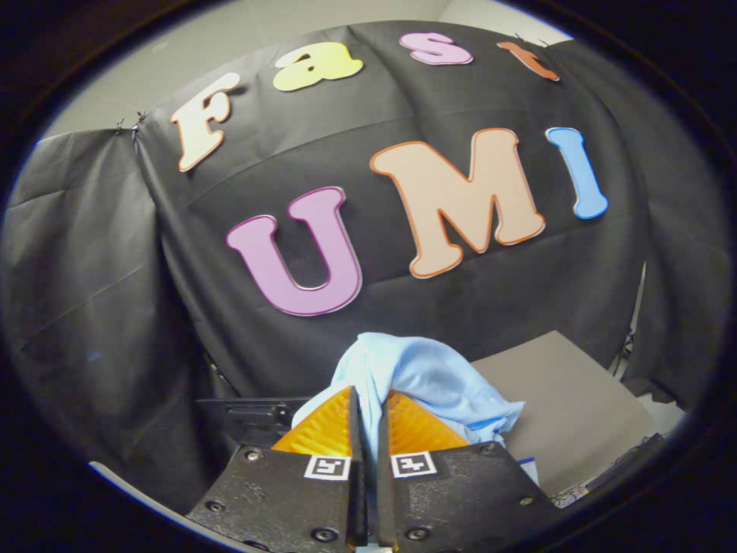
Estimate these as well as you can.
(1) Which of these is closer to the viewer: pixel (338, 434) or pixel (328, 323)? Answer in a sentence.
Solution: Checking pixel (338, 434) against pixel (328, 323), the one with less depth is pixel (338, 434).
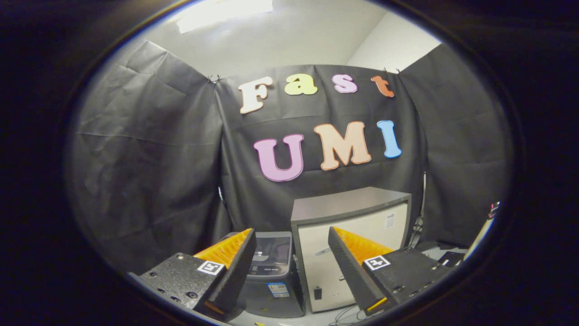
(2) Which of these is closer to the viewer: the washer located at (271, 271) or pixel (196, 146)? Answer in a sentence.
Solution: Checking the washer located at (271, 271) against pixel (196, 146), the one with less depth is the washer located at (271, 271).
